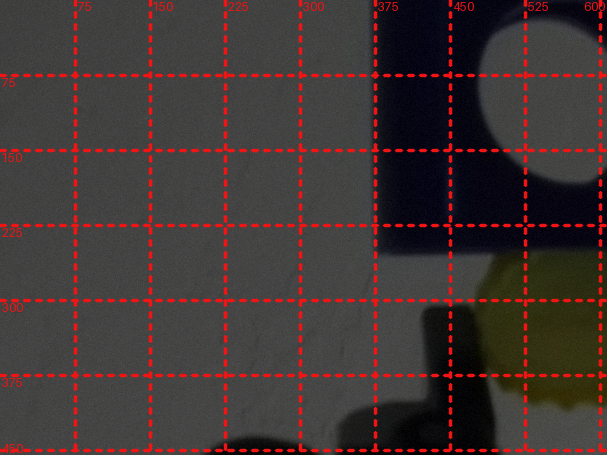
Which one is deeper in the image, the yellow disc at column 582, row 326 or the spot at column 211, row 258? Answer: spot at column 211, row 258
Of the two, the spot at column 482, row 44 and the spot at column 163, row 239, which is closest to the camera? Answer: spot at column 482, row 44
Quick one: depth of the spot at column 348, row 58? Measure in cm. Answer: 34.1
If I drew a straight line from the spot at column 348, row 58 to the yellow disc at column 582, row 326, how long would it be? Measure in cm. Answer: 19.5
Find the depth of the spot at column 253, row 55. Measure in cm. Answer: 31.8
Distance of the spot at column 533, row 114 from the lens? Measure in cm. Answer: 39.5
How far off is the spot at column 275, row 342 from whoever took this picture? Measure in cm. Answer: 31.7
